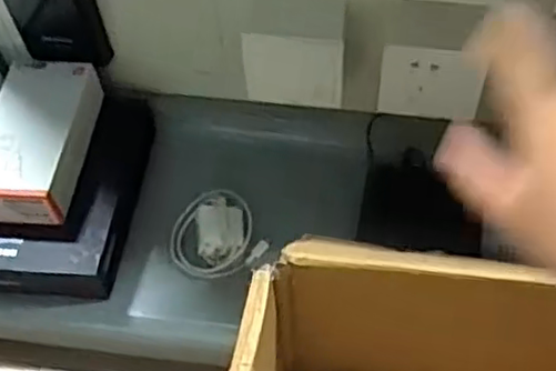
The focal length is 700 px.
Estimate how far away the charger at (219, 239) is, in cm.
65.9
